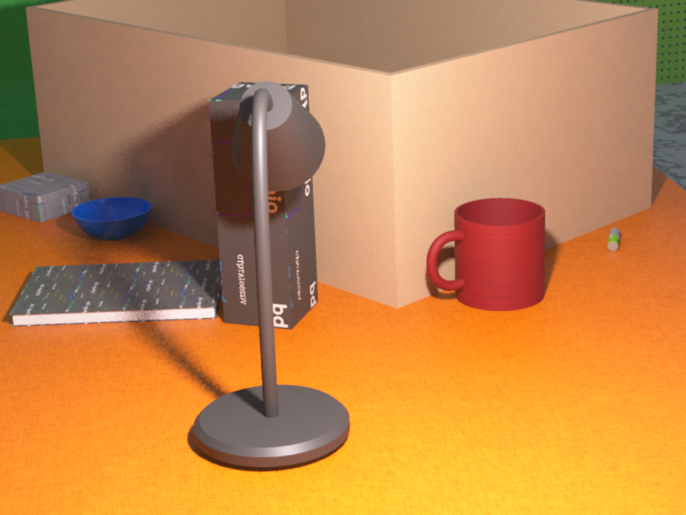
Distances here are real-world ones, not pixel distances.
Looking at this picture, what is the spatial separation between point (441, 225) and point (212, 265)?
0.785 feet

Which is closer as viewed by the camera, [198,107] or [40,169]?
[198,107]

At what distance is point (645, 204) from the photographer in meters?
1.593

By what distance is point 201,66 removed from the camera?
4.821ft

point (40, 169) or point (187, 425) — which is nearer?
point (187, 425)

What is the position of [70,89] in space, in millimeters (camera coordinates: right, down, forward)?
(-313, -193, 1663)

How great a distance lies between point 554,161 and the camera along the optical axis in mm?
1462

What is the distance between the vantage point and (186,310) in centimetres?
133.8

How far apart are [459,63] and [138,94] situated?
40.4 cm

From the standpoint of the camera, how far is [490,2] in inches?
66.29

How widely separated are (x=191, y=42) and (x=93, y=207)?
0.241 meters

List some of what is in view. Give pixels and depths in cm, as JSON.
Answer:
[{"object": "battery", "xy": [614, 239], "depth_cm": 147.5}, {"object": "book", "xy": [120, 293], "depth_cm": 137.6}]

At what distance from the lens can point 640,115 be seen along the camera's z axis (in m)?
1.549

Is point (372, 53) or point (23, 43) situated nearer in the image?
point (372, 53)

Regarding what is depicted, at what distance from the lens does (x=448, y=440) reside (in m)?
1.090

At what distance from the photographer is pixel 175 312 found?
1.338 metres

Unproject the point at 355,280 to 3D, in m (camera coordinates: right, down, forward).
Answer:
(0.012, 0.022, 1.380)

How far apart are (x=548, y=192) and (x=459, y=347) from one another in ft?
0.908
